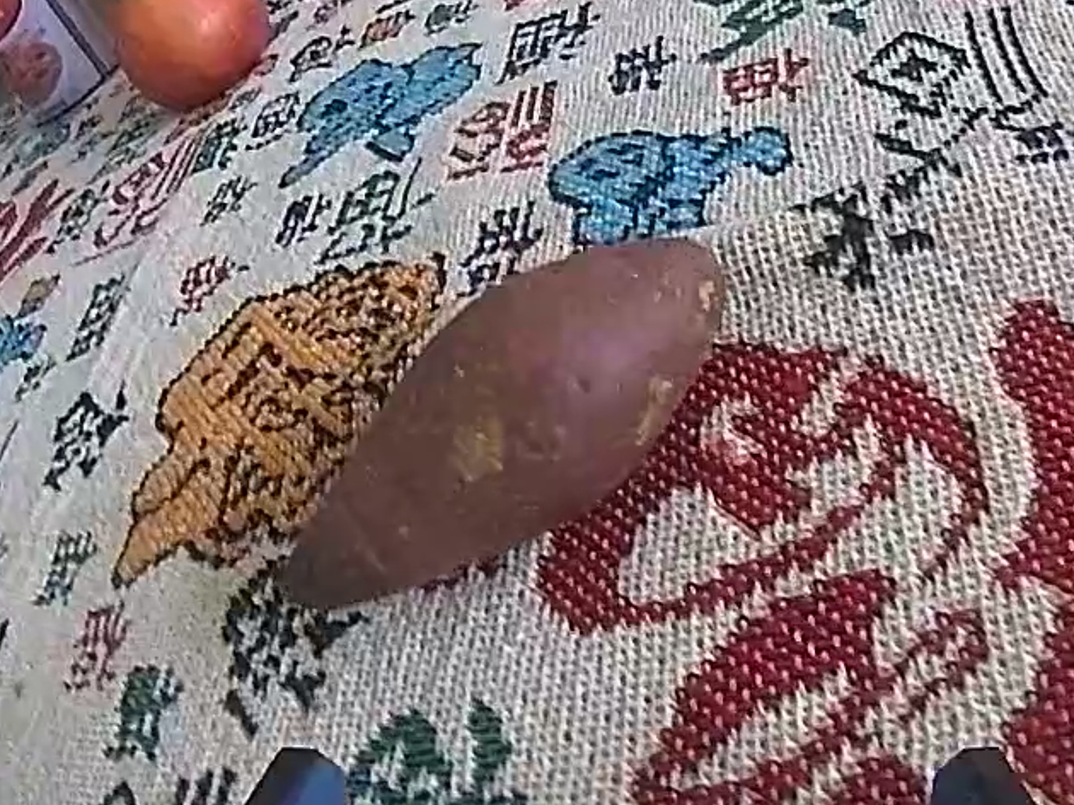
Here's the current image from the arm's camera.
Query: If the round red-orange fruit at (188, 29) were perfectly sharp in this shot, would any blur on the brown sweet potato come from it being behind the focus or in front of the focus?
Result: in front of the focus
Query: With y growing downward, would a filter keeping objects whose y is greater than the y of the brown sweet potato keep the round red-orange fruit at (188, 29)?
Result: no
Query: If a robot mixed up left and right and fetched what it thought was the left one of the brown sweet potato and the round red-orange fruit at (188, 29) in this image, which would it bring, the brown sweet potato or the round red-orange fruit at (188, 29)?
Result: the brown sweet potato
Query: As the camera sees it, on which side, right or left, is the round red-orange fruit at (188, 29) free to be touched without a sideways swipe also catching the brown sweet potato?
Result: left
